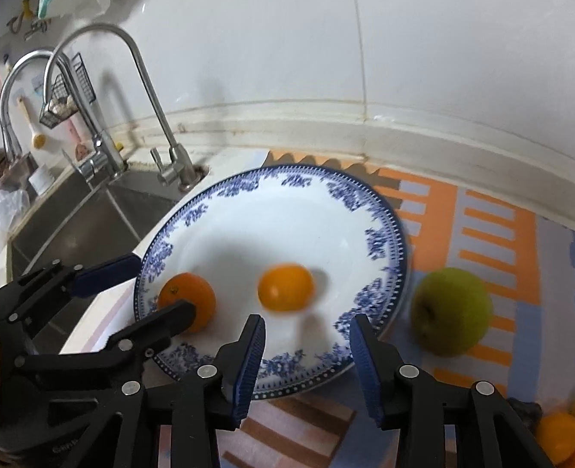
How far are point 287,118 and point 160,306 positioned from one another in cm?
24.6

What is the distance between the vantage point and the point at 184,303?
0.130 metres

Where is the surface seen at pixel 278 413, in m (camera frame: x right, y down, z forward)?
(-0.007, 0.099, 0.123)

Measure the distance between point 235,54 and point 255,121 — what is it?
0.311 ft

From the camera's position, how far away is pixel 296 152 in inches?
11.52

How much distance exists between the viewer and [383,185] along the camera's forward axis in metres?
0.234

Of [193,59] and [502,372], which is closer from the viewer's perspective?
[502,372]

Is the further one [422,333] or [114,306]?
[114,306]

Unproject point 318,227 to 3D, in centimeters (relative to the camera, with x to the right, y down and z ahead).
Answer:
(2.5, -0.5, 21.1)

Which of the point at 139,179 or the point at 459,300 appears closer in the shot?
the point at 459,300

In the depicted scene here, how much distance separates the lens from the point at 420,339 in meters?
0.121

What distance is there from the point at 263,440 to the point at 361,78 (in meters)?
0.306

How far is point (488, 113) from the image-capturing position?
0.176 meters

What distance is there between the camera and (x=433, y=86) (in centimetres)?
19.3

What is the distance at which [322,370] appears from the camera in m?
0.126

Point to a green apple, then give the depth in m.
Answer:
(451, 311), 0.105 m

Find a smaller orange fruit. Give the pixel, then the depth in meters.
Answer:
(286,288), 0.141 meters

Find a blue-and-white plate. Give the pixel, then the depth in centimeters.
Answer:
[385,229], 18.4 centimeters

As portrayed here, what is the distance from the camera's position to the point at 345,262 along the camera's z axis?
0.180m

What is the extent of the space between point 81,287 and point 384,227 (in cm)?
21.5
